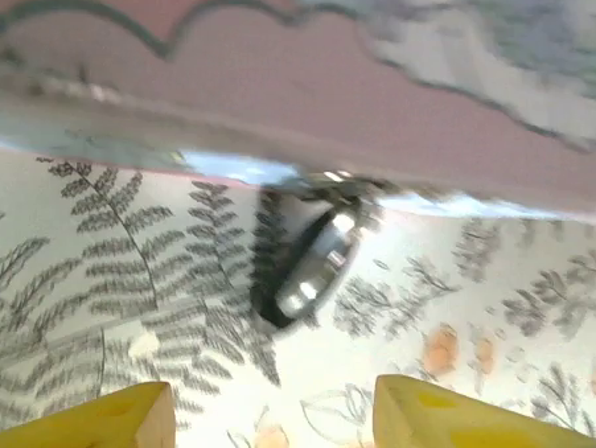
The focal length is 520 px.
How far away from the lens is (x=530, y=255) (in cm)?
21.7

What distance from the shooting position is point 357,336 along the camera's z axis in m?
0.158

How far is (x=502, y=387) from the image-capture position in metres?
0.209

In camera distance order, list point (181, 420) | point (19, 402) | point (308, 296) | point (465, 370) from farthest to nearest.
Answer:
point (465, 370) > point (308, 296) > point (181, 420) > point (19, 402)

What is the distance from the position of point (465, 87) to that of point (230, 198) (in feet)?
0.252

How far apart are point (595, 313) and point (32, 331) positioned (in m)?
0.251

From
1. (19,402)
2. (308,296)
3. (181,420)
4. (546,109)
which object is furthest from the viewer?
(308,296)

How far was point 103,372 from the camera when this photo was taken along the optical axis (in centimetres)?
11.1

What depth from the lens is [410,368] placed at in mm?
174

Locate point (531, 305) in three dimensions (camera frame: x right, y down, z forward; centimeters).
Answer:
(9.7, 3.4, 22.0)

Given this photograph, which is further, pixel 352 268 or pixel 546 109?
pixel 352 268

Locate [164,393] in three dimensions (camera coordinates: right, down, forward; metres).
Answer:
(-0.023, 0.029, 0.086)

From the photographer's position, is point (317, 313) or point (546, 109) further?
point (317, 313)

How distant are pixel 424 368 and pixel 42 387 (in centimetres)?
12.3

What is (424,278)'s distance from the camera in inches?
6.94

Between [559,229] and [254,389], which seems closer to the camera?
[254,389]

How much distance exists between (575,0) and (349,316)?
0.102 m

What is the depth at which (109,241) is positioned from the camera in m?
0.110

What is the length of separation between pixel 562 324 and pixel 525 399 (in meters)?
0.040

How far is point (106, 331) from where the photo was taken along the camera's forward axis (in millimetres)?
111

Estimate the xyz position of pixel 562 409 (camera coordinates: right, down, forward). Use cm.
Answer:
(11.9, 8.3, 23.9)

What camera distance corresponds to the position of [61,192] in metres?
0.104
